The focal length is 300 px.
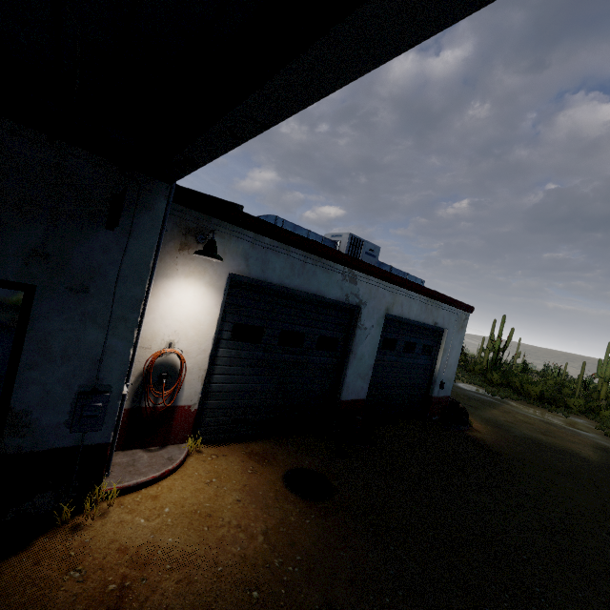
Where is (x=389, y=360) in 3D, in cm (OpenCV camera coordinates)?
(247, 163, 891)

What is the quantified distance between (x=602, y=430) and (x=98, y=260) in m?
28.3

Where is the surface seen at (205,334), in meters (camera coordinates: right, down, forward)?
(-1.70, 0.49, 5.19)

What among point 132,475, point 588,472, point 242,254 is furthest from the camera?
point 588,472

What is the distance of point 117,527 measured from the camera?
137 inches

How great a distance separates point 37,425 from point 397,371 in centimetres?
830

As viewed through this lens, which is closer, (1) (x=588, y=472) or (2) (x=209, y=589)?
(2) (x=209, y=589)

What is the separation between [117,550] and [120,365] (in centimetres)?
193

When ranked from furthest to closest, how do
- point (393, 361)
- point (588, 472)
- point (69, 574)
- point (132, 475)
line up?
point (588, 472) > point (393, 361) > point (132, 475) > point (69, 574)

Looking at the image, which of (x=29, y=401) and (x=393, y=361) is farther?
(x=393, y=361)

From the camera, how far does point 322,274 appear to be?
6609mm

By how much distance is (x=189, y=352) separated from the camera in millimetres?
5066

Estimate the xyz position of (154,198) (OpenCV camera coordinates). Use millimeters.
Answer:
(-1783, -1262, 3623)

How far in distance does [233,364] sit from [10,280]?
3493mm

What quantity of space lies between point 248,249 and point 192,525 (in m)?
4.09

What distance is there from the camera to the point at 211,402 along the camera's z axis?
563 centimetres

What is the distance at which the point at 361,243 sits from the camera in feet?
28.1

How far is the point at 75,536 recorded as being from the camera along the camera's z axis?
10.7ft

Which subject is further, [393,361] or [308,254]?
[393,361]

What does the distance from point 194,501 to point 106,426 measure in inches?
61.9

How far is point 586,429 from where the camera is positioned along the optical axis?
18828 millimetres

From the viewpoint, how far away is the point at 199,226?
16.0 feet

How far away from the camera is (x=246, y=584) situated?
3178mm
